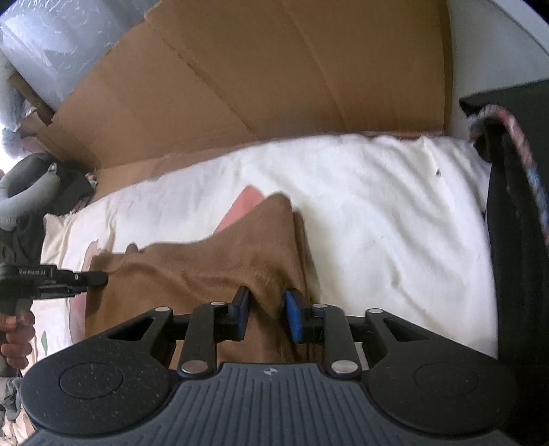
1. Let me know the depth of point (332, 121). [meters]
I'd estimate 0.224 meters.
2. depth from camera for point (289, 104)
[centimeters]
22.8 centimeters, roughly.
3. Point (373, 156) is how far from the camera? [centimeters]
It's roughly 19.0 centimeters from the lens.
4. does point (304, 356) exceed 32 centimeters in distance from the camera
No.
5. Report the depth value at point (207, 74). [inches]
About 8.8 inches from the camera.
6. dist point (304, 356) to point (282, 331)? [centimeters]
Best guess: 1.9 centimeters.
